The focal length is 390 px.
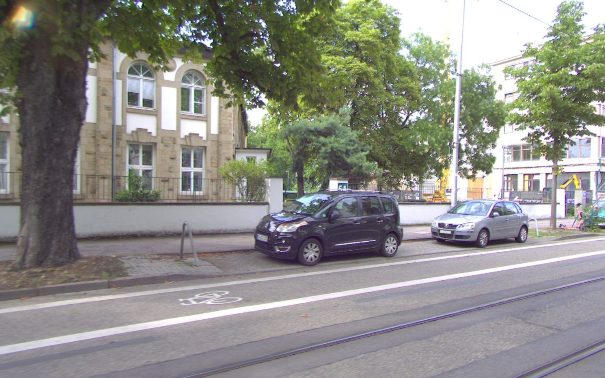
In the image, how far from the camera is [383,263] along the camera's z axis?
8.57m

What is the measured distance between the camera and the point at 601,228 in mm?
17928

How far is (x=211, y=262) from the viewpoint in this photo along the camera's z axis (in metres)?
7.96

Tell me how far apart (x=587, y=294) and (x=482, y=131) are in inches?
1025

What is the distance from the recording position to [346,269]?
794 cm

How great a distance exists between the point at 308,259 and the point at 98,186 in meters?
11.5

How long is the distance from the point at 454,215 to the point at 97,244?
10487 millimetres

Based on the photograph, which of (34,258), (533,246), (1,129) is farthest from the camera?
(1,129)

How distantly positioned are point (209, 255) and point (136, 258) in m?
1.62

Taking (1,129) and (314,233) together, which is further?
(1,129)

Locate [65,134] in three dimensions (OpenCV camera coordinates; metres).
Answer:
(-4.17, -0.93, 6.60)

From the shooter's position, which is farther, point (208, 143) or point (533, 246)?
point (208, 143)

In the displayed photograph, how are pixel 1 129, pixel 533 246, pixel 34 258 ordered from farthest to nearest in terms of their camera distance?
1. pixel 1 129
2. pixel 533 246
3. pixel 34 258

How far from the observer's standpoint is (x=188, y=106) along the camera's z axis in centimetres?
1845

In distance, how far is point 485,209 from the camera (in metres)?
12.9

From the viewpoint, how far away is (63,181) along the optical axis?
6649 mm

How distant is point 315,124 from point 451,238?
10.8 metres

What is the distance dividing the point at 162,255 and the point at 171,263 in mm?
934

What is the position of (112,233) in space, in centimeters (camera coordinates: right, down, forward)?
(-548, 121, 1082)

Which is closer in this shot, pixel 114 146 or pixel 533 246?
pixel 533 246

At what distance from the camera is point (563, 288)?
20.9 ft

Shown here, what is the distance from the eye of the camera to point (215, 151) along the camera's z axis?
1898 centimetres

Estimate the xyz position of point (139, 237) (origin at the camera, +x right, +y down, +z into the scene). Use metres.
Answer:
(-4.57, 1.32, 10.58)
